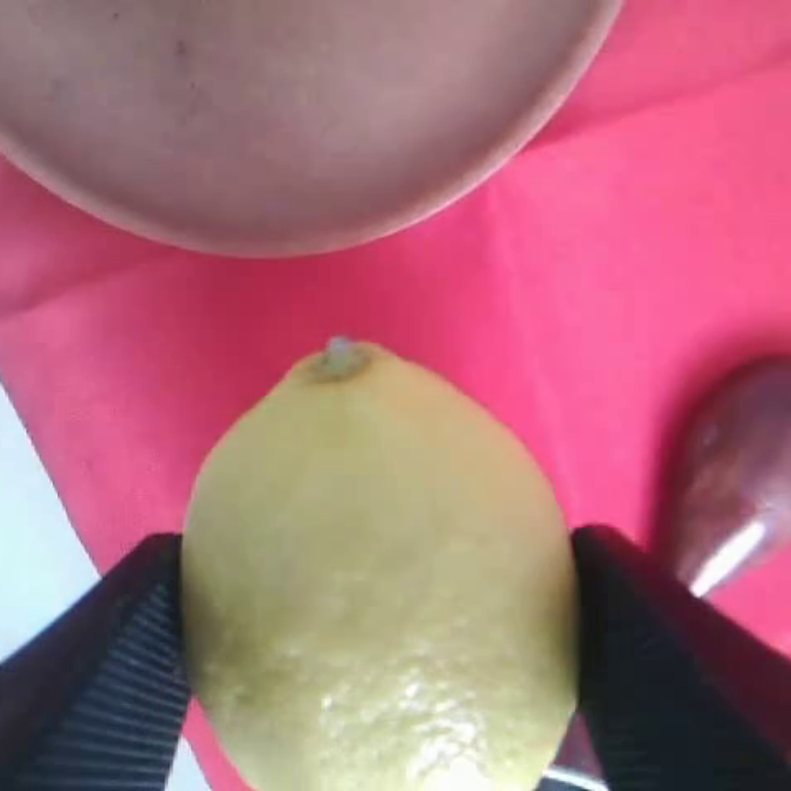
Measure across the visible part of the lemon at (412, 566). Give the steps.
Real size ≈ 5.1 cm
Endpoints: (183, 566), (572, 566)
Size in the image = 572 - 183 = 389 px
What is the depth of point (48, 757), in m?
0.070
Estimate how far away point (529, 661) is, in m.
0.098
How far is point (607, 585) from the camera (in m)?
0.101
